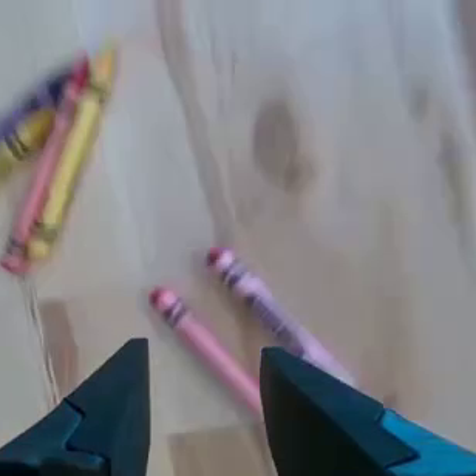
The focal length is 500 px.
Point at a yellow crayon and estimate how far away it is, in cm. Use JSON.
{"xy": [79, 139], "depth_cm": 20.2}
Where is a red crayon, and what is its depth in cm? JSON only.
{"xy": [14, 263], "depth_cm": 21.5}
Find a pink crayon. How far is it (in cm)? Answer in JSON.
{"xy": [200, 339], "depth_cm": 19.2}
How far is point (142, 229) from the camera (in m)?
0.20
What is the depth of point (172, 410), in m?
0.20
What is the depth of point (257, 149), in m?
0.18
